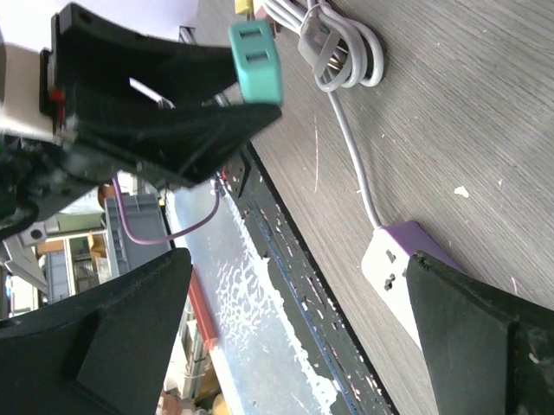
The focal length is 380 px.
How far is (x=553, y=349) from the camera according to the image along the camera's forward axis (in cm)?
5.8

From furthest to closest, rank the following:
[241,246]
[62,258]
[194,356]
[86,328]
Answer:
[62,258]
[194,356]
[241,246]
[86,328]

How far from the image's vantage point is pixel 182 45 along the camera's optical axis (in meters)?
0.253

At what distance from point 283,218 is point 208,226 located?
336 mm

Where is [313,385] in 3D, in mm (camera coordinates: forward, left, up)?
(449, -45, -217)

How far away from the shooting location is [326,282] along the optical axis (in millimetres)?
405

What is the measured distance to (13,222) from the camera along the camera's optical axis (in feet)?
0.845

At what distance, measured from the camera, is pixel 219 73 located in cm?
26.9

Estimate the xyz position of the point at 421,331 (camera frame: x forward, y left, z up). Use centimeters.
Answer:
(12.6, -5.0, -4.3)

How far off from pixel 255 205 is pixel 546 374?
484 millimetres

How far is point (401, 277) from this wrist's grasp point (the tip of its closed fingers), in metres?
0.134

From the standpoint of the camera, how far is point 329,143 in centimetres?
36.0

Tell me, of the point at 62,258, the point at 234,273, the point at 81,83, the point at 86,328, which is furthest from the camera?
the point at 62,258

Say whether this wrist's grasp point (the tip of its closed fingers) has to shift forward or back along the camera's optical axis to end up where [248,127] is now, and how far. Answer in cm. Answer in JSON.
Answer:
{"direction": "forward", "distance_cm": 9.7}

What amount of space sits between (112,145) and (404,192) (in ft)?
0.659

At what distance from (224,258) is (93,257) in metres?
3.815

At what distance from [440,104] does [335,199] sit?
146mm

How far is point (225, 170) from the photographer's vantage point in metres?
0.614

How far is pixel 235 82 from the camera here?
278mm

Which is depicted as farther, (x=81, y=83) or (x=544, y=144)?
(x=81, y=83)

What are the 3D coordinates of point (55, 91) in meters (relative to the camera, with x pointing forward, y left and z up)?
(0.208, 0.118, 0.062)

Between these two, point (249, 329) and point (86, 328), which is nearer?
point (86, 328)

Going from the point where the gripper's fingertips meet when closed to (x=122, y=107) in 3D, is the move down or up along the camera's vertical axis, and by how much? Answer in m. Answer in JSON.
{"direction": "up", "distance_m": 0.074}

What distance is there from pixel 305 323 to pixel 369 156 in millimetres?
230

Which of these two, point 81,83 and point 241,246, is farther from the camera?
point 241,246

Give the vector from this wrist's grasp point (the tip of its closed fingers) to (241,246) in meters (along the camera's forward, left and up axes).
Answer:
(0.461, 0.064, -0.044)

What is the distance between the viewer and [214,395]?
1.178 metres
